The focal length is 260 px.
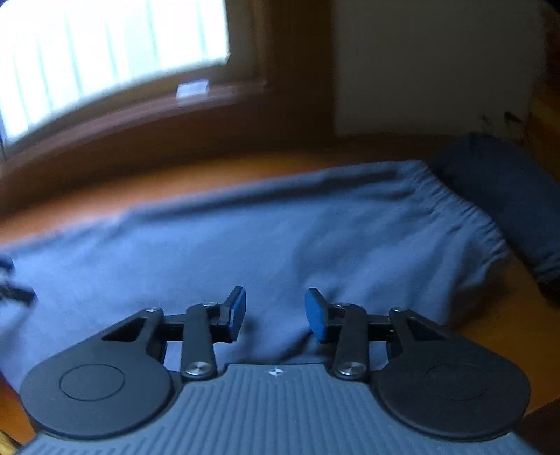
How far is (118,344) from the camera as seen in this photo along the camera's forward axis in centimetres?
6.0

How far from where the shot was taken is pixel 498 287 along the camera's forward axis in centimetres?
14.5

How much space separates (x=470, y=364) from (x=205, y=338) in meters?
0.08

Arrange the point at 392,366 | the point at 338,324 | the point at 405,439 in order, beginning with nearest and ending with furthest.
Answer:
the point at 405,439, the point at 392,366, the point at 338,324

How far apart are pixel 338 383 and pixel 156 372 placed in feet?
0.15

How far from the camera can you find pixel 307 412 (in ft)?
0.15

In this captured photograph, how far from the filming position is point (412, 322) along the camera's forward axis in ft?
0.26

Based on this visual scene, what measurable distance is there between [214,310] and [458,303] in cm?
15.0

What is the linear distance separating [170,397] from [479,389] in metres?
0.07

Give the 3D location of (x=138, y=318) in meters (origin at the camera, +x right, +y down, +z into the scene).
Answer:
(-0.051, 0.026, 0.077)

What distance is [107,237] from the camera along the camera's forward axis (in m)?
0.22

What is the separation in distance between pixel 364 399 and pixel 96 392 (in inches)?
2.42

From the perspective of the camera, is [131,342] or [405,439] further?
[131,342]

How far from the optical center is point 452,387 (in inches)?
1.77

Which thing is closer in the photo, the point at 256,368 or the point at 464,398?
the point at 464,398

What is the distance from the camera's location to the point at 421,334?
0.245 feet

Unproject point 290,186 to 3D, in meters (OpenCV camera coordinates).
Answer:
(0.005, -0.054, 0.245)

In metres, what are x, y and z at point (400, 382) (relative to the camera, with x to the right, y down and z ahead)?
(0.027, 0.033, 0.050)

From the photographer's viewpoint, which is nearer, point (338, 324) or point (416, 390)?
point (416, 390)

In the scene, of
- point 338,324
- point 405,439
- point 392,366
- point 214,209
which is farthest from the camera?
point 214,209

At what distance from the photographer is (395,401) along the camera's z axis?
4.5 centimetres

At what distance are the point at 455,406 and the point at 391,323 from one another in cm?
4.3

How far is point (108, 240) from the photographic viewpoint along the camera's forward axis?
21.7 cm
